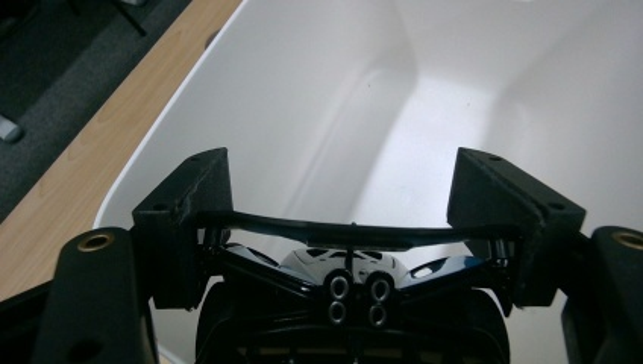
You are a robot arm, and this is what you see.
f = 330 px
- Depth reading at the spot at pixel (49, 73)? No need to be exact.
- Around 1404 millimeters.
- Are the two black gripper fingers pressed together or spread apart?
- Spread apart
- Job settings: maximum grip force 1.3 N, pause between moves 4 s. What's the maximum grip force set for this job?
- 1.3 N
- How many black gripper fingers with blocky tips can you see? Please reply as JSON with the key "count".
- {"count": 2}
- how far away is the spot at pixel (263, 287) from the camera in this shot
No need to be exact.
- Around 78 millimeters.
- Is the spot at pixel (225, 325) or the bin at pixel (470, 91) the nearer one?
- The spot at pixel (225, 325).
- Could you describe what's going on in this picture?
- A black two-fingered gripper is seen from above, reaching over a large, smooth white container. The container rests on a light wooden surface, and a dark grey floor shows in the upper left corner.
- Give me the direct distance from the bin at pixel (470, 91) to the spot at pixel (407, 334). No need to be exact.
- Around 255 millimeters.
